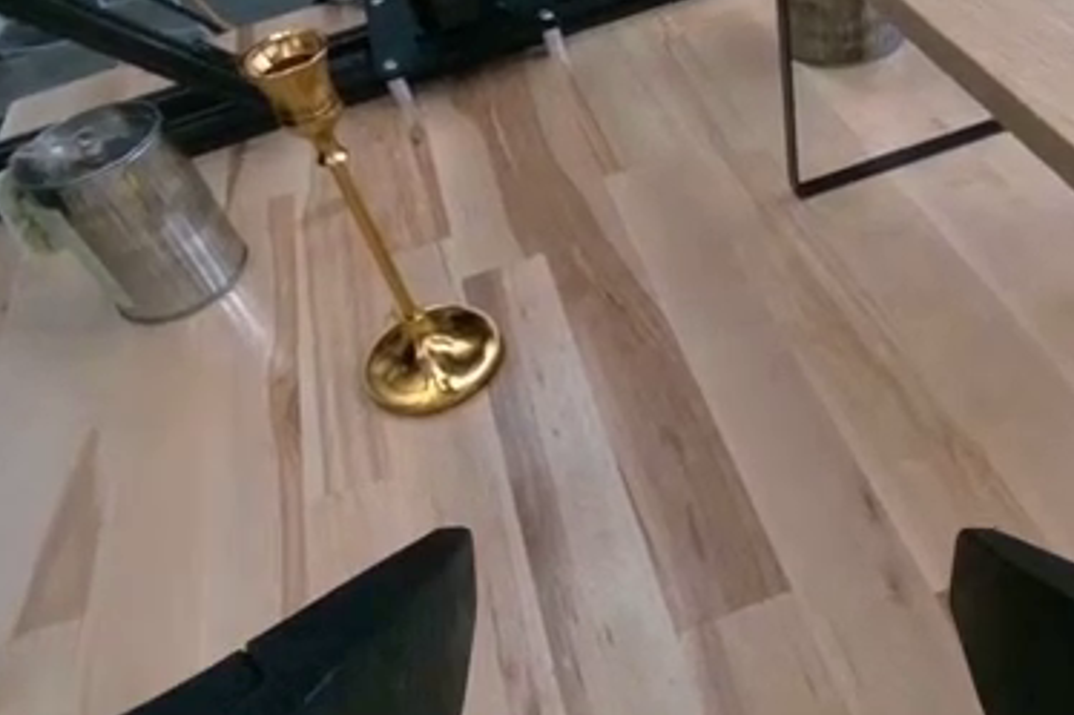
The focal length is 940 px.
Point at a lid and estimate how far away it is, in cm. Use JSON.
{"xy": [99, 139], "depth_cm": 47.2}
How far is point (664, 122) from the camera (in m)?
0.551
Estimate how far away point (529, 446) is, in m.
0.403
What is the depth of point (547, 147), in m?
0.555
